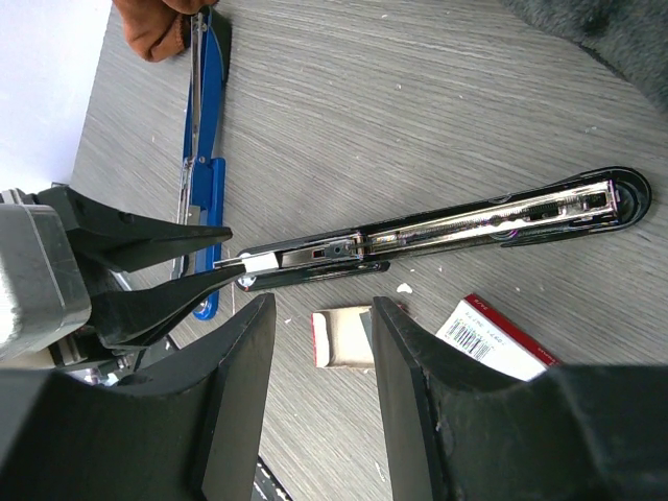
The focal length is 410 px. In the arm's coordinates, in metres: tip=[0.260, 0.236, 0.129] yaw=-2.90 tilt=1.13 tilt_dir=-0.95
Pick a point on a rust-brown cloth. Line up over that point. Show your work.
Rust-brown cloth: at (157, 25)
Going straight down, the gripper lands at: (450, 304)
Offset right in the image ≈ -0.271 m
Offset up in the image ≈ 0.278 m
Image right, in the arm's axes = (cos(yaw), sin(yaw)) = (cos(-2.90), sin(-2.90)) = (-0.971, -0.239)
Image up, in the arm's axes = (-sin(yaw), cos(yaw)) = (0.239, -0.971)
Move = offset right × image right + offset up × image up = -0.271 × (-0.971, -0.239) + 0.278 × (0.239, -0.971) = (0.330, -0.205) m
Goal = tip + move = (0.260, 0.236) + (0.330, -0.205) = (0.590, 0.031) m
Length of the move = √(0.330² + (-0.205)²) = 0.388 m
Lined up before moving (within 0.02 m)? 0.388 ≥ 0.02, so no
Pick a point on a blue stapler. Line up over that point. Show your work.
Blue stapler: at (203, 171)
Going straight down, the gripper lands at: (450, 304)
Offset right in the image ≈ -0.217 m
Offset up in the image ≈ 0.121 m
Image right, in the arm's axes = (cos(yaw), sin(yaw)) = (cos(-2.90), sin(-2.90)) = (-0.971, -0.239)
Image up, in the arm's axes = (-sin(yaw), cos(yaw)) = (0.239, -0.971)
Move = offset right × image right + offset up × image up = -0.217 × (-0.971, -0.239) + 0.121 × (0.239, -0.971) = (0.240, -0.066) m
Goal = tip + move = (0.260, 0.236) + (0.240, -0.066) = (0.500, 0.170) m
Length of the move = √(0.240² + (-0.066)²) = 0.249 m
Lined up before moving (within 0.02 m)? 0.249 ≥ 0.02, so no
